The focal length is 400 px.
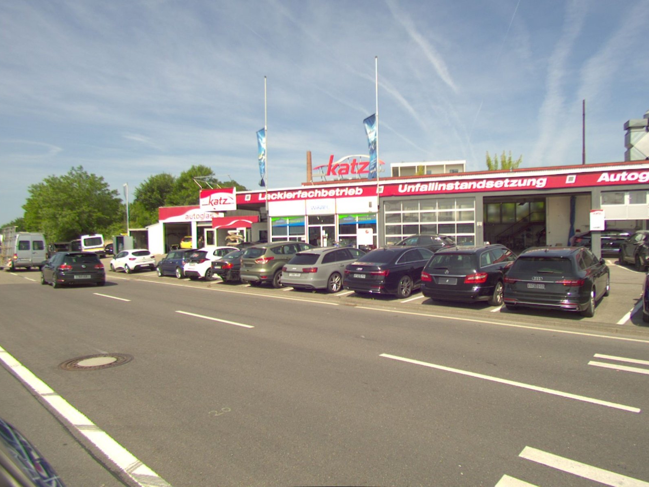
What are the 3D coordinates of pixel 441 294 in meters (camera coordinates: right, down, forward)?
(2.91, 1.21, 9.91)

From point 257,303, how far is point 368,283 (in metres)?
3.17

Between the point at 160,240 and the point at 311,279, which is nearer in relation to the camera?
the point at 311,279

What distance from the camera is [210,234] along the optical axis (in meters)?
45.6

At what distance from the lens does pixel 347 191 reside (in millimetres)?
25036

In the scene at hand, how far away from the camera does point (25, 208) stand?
7360cm

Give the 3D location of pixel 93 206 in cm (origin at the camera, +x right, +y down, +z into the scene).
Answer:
(-3379, -533, 6068)

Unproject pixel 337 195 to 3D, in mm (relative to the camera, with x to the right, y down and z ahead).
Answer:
(828, -2915, 25222)

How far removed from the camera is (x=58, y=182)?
2224 inches

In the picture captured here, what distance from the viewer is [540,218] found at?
37.0 m

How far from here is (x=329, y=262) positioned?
1341 centimetres

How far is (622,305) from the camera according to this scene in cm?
927

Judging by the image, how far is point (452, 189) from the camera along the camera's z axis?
894 inches

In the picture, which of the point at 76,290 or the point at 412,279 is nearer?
the point at 412,279

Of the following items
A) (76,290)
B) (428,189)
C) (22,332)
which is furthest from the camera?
(428,189)

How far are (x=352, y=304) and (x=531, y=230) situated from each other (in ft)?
105

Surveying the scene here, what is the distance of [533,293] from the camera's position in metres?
8.32

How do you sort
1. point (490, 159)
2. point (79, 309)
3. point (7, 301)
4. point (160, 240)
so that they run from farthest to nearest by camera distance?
point (160, 240), point (490, 159), point (7, 301), point (79, 309)

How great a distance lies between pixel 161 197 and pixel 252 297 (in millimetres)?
48256

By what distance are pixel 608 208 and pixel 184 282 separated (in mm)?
20984

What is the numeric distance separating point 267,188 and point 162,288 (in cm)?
1282

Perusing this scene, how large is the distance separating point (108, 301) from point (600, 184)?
22.3 m

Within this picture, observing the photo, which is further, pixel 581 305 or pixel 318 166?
pixel 318 166
